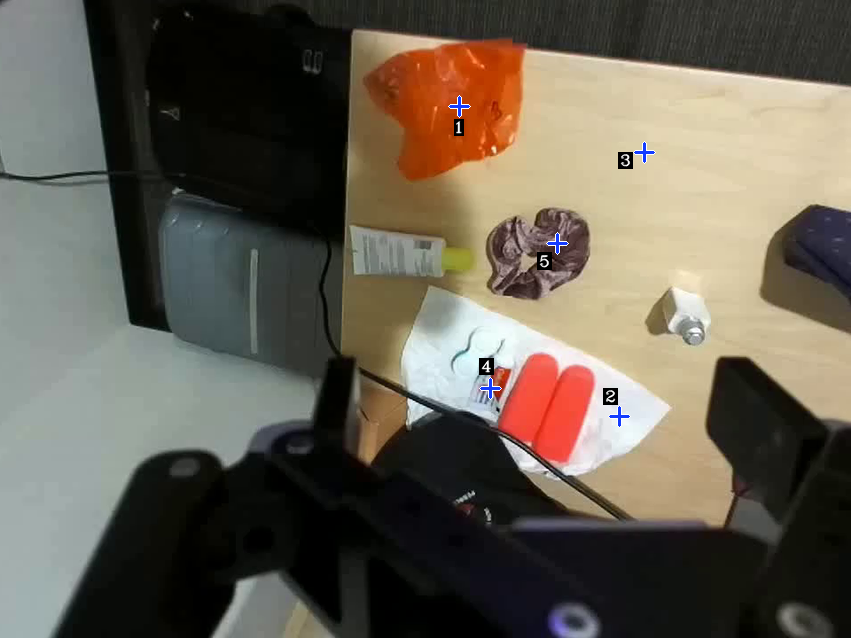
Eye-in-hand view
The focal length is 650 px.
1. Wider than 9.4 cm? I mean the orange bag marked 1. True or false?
true
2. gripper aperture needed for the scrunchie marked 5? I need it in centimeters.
9.7
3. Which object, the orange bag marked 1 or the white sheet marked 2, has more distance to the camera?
white sheet
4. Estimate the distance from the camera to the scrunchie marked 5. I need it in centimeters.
59.7
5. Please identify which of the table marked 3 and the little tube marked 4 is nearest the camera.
table
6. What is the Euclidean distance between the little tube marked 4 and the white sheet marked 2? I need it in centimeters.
13.9
